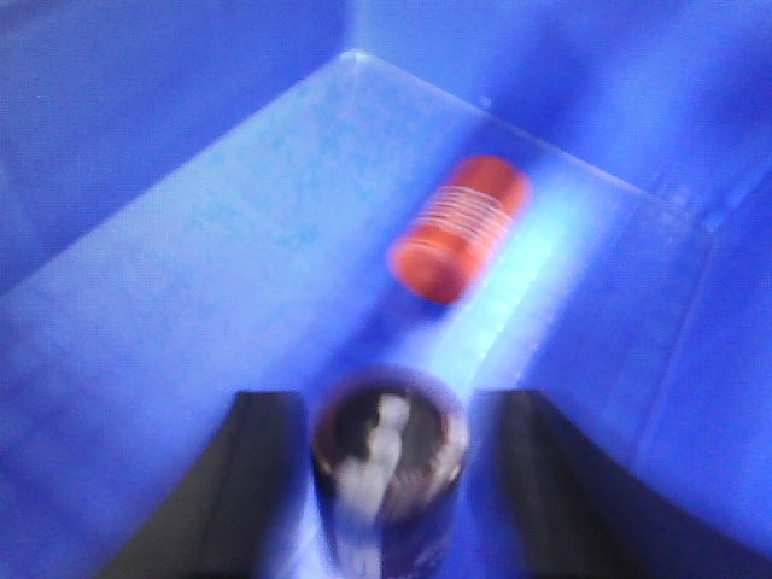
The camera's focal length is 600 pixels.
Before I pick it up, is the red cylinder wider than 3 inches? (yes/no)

no

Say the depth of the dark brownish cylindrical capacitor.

4.4 inches

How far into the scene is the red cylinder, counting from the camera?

12.4 inches

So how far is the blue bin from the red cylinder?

5.4 inches

